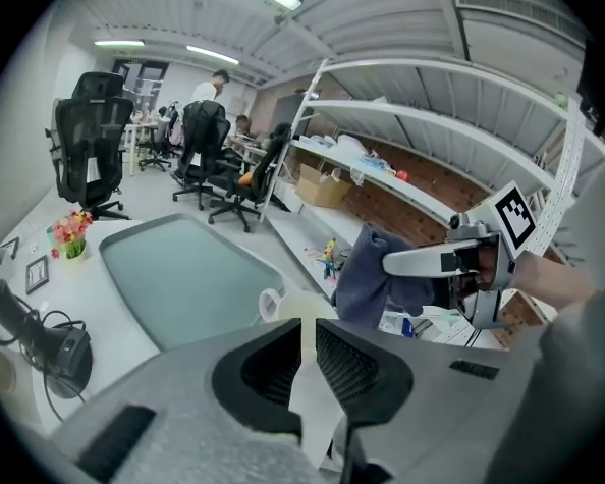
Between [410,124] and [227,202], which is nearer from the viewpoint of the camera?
[410,124]

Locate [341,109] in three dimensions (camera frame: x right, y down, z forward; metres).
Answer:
(0.312, -1.100, 1.027)

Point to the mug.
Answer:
(289, 307)

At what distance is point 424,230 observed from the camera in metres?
1.111

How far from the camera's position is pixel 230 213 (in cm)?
174.8

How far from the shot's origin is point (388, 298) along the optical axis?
6.71 inches

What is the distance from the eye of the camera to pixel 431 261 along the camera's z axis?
123mm

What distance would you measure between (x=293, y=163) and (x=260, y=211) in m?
1.010

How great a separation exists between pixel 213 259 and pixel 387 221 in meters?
1.475

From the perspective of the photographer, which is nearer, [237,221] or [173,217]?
[173,217]

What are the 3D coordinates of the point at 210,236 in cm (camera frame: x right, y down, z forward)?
(-22.5, -1.3, 34.8)

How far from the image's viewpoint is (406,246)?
16.0cm

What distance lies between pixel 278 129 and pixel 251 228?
1.033 metres

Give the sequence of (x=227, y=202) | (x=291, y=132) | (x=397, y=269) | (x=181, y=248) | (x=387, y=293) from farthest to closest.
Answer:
(x=227, y=202) > (x=291, y=132) > (x=181, y=248) > (x=387, y=293) > (x=397, y=269)

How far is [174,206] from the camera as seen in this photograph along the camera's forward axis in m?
1.428

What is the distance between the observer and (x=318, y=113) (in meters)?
1.395

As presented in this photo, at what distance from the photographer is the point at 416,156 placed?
1089 millimetres

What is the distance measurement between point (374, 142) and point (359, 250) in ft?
5.700
